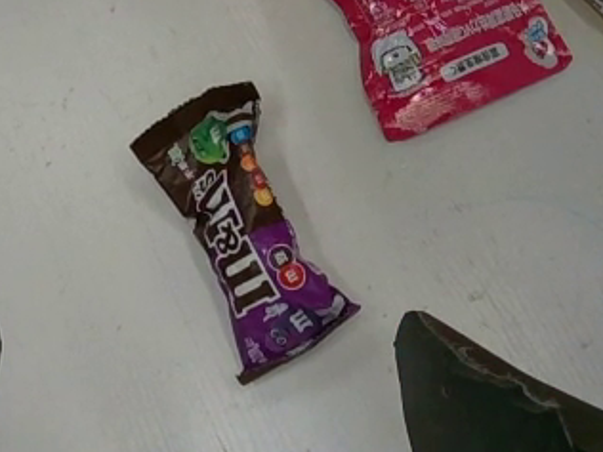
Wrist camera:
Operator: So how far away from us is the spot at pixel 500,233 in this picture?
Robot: Maybe 33.4 centimeters.
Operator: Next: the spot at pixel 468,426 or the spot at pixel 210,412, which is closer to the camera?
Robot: The spot at pixel 468,426, it seems.
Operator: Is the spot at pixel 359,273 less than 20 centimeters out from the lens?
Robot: no
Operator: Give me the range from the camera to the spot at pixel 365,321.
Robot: About 33.3 centimeters from the camera.
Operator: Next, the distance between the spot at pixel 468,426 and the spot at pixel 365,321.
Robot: Around 22.3 centimeters.
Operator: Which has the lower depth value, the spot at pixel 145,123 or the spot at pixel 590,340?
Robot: The spot at pixel 590,340 is closest.
